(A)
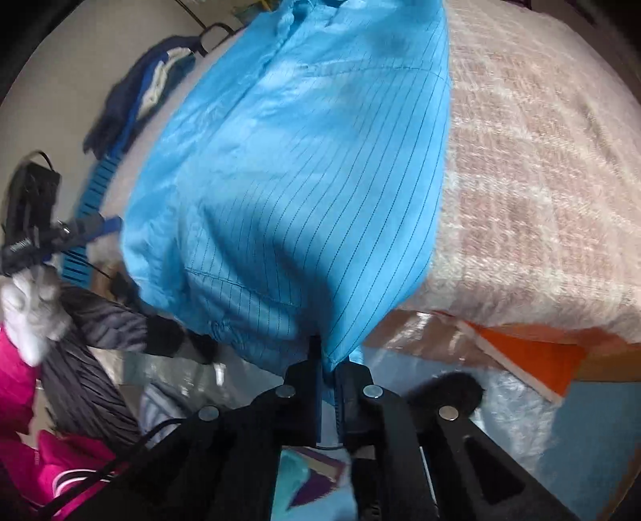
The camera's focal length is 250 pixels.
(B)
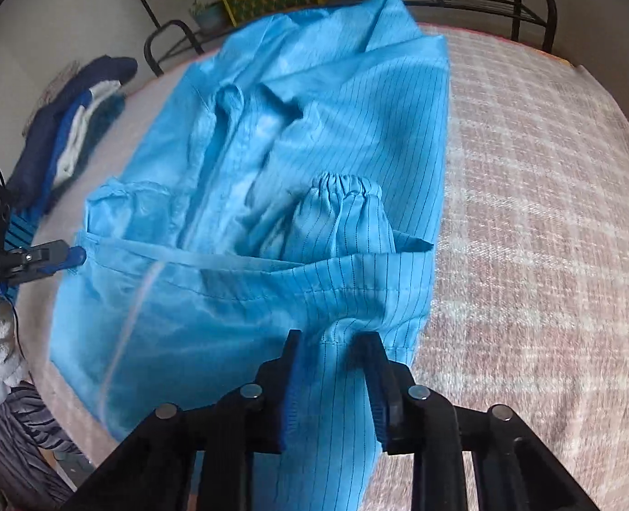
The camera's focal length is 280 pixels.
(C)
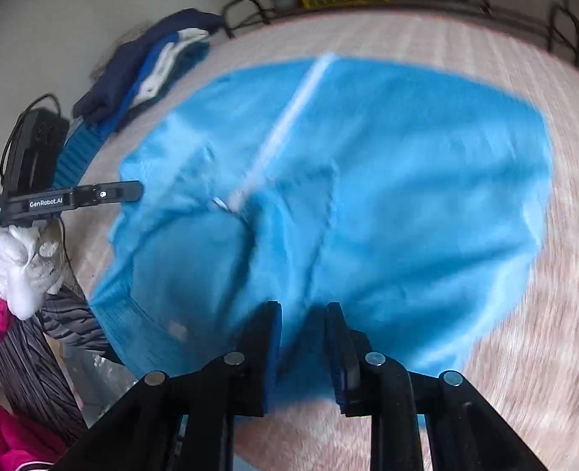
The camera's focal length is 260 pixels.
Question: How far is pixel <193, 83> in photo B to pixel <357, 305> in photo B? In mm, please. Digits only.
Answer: 346

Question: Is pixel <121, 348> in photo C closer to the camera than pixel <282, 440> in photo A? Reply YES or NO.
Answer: NO

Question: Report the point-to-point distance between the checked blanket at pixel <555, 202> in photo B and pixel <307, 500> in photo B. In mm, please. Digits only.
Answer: 243

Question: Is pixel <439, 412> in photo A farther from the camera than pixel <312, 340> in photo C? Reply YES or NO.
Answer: NO

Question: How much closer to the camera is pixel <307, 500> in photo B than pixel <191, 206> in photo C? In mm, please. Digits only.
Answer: 89

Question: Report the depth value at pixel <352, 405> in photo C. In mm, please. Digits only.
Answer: 63

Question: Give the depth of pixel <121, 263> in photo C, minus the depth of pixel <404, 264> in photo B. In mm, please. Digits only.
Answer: 67

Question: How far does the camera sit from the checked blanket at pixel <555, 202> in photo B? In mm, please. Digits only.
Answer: 145

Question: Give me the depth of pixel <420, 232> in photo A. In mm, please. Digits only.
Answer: 88

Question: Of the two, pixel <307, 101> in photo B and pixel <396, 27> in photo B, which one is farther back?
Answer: pixel <396, 27> in photo B

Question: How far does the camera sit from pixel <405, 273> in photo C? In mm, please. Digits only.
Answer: 119

